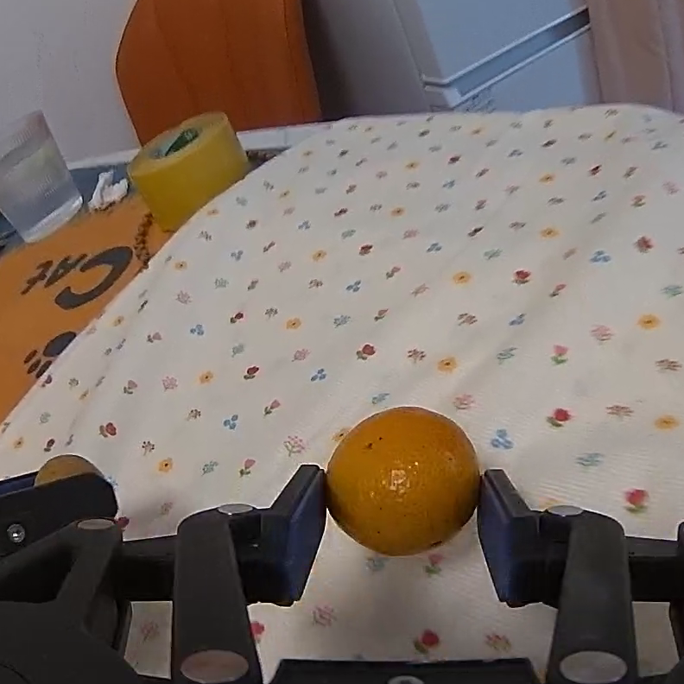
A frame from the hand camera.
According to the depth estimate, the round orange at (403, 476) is 12.9 centimetres from the camera.
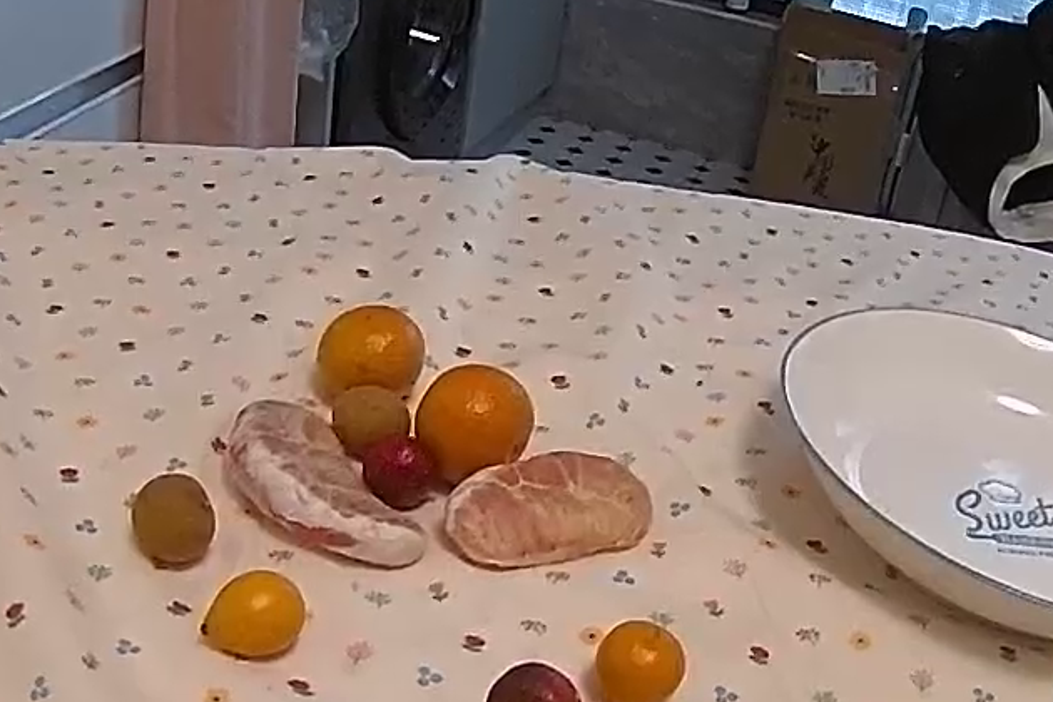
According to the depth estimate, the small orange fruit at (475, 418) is 41.2 centimetres from the camera.
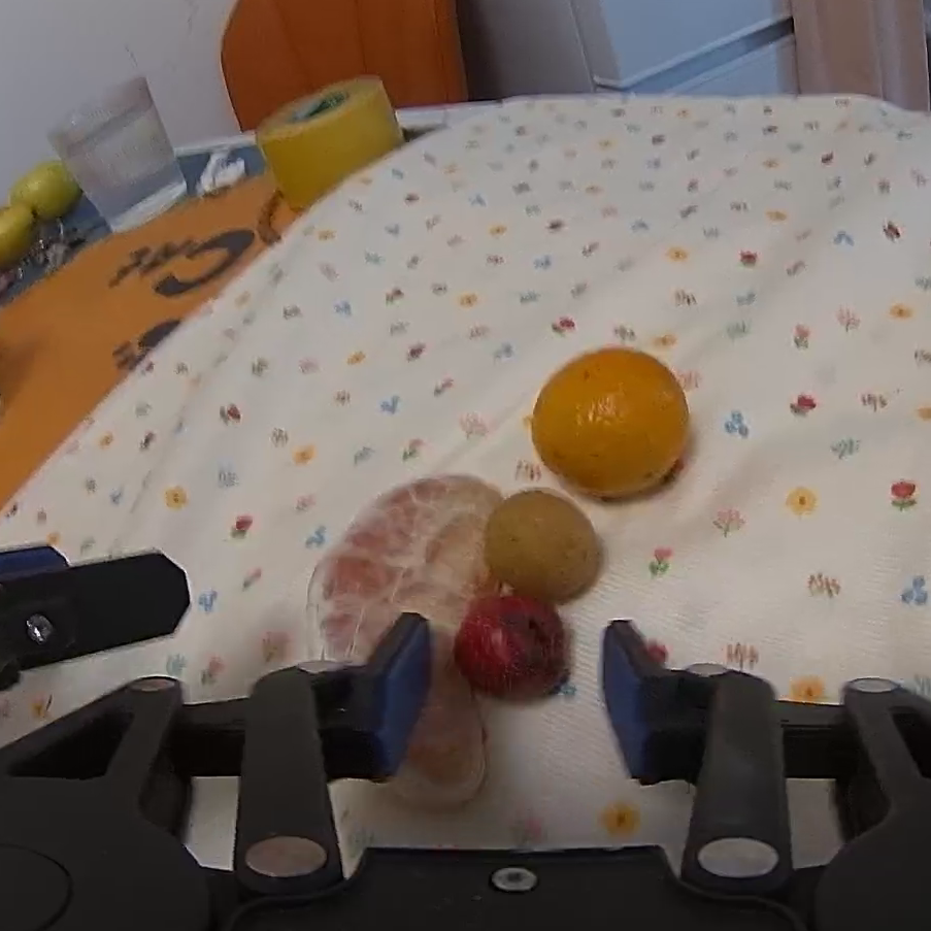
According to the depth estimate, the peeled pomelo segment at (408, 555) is 18.6 centimetres from the camera.
